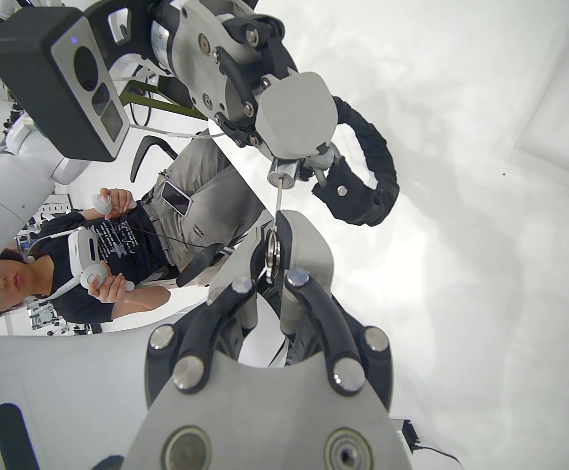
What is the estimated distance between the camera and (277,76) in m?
0.123

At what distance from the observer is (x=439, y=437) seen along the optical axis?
12.34 inches

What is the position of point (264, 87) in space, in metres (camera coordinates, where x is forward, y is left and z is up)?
(0.124, 0.007, 0.083)

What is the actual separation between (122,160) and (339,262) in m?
2.885

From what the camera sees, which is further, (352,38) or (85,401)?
(352,38)

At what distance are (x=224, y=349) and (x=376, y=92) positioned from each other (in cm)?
38.6

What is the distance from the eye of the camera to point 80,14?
0.269ft

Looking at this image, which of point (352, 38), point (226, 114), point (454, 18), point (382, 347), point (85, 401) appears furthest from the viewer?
point (352, 38)

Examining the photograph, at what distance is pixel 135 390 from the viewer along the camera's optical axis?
0.235 meters

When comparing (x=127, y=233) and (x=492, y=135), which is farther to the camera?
(x=127, y=233)

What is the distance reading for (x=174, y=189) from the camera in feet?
2.580

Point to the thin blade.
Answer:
[278, 196]

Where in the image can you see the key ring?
[271,249]

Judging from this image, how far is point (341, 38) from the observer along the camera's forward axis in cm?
33.0

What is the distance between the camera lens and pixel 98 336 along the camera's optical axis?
0.902 feet

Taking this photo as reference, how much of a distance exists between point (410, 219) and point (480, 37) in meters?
0.247

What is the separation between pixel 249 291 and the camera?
8.4 cm

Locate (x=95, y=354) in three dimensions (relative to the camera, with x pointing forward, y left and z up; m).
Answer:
(0.241, 0.216, -0.151)

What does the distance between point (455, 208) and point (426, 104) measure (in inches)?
5.84
